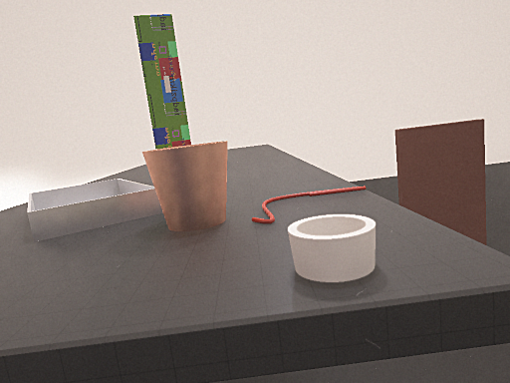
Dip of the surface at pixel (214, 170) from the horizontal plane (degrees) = 81
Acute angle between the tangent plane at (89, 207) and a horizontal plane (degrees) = 90
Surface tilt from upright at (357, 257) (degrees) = 5
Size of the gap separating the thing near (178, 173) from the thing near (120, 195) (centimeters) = 6
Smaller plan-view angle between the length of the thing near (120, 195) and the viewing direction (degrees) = 31
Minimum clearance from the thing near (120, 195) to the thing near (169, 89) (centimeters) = 1
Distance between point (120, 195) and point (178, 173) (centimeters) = 13
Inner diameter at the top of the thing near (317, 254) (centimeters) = 4
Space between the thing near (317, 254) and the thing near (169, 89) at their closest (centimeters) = 26
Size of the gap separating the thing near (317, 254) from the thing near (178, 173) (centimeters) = 12
